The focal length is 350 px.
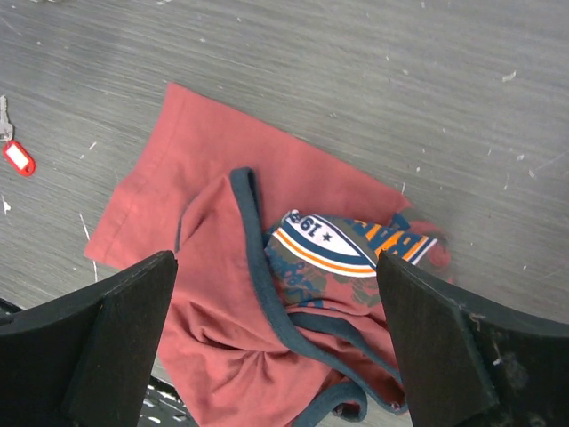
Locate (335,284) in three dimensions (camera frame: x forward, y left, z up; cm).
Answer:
(27.6, -4.4, -5.3)

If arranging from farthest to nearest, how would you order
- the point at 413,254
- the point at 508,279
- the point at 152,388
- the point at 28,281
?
the point at 28,281 > the point at 152,388 > the point at 508,279 > the point at 413,254

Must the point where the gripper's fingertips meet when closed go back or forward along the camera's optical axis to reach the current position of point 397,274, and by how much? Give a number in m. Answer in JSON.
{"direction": "back", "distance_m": 0.026}

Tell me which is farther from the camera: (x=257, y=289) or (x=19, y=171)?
(x=19, y=171)

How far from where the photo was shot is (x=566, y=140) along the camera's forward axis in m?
0.297

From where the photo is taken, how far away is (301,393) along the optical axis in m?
0.294

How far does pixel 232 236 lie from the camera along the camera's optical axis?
0.313m

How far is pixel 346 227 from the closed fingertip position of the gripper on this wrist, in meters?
0.147

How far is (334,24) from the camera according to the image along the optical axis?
1.092 feet

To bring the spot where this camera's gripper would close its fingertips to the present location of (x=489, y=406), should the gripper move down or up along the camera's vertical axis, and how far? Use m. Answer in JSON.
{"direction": "down", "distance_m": 0.021}

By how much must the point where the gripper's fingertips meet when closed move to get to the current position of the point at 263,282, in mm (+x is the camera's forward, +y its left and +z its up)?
(129, 11, -34)

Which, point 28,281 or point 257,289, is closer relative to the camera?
point 257,289

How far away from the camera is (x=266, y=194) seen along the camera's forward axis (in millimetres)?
332

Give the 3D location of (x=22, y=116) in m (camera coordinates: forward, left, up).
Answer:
(0.391, 0.291, 0.115)

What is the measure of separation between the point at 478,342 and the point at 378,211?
0.250 metres

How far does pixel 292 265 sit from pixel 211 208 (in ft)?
0.304

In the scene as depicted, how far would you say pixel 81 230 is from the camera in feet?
1.235

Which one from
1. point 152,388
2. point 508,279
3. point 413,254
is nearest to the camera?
point 413,254

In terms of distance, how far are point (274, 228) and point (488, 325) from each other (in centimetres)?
24.2

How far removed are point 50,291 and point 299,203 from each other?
0.293 metres

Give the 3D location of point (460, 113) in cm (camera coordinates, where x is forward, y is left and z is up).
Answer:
(31.2, -16.3, 9.4)

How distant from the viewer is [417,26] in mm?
320

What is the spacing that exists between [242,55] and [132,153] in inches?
5.98

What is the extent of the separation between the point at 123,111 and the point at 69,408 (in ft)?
1.157

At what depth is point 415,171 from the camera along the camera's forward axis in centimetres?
31.8

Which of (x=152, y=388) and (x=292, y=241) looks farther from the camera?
(x=152, y=388)

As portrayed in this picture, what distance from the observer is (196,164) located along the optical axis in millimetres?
345
